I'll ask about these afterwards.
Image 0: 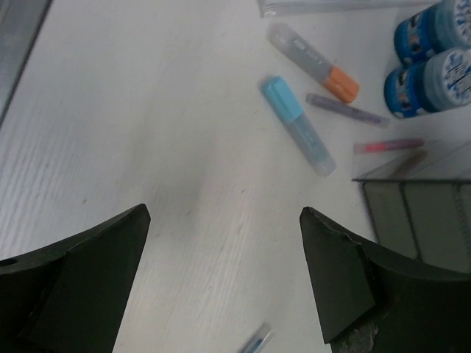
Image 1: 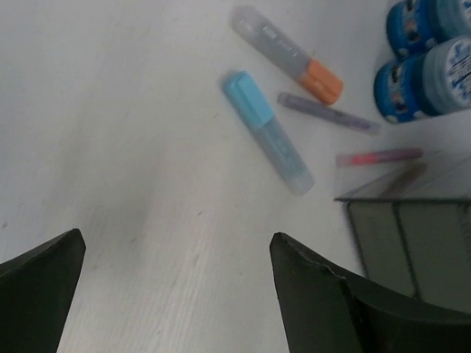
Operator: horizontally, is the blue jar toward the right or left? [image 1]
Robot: Right.
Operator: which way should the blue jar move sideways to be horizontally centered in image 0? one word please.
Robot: Left.
